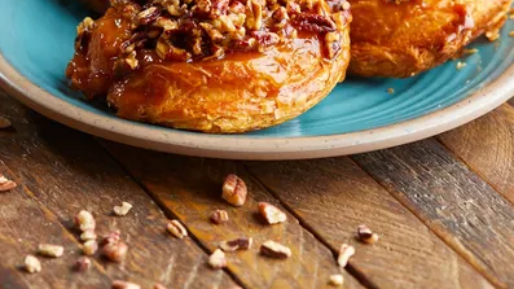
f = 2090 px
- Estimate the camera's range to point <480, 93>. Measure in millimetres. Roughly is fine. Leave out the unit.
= 714
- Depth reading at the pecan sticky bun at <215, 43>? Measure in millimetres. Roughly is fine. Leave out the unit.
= 696
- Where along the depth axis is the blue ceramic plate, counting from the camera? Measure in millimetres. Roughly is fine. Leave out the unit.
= 708
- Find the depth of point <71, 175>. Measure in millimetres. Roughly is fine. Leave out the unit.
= 713
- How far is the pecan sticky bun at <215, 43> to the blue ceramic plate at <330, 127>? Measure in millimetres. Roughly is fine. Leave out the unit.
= 50
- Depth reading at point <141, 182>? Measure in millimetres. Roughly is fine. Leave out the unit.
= 711
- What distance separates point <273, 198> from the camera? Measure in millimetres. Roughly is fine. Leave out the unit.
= 704
